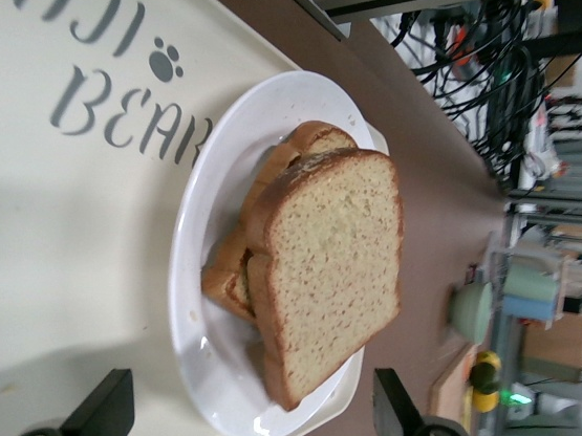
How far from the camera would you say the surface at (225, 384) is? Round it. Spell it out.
Twenty-two centimetres
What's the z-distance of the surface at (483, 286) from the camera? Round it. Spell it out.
Seventy-six centimetres
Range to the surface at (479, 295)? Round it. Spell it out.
Seventy-five centimetres
